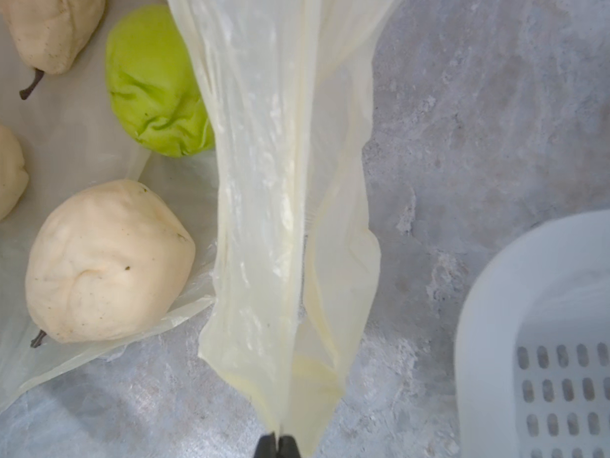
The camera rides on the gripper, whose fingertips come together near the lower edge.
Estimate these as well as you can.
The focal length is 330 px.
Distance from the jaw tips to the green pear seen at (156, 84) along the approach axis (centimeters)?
12.1 centimeters
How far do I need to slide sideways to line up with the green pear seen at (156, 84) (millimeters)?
left 64 millimeters
